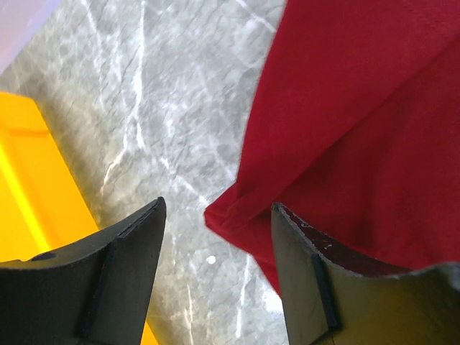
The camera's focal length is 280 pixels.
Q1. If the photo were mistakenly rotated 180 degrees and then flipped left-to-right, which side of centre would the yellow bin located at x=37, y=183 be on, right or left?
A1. Left.

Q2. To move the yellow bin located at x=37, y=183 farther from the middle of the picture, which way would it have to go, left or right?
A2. Left.

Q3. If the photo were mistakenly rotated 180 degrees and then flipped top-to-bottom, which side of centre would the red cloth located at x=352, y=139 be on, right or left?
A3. Left.

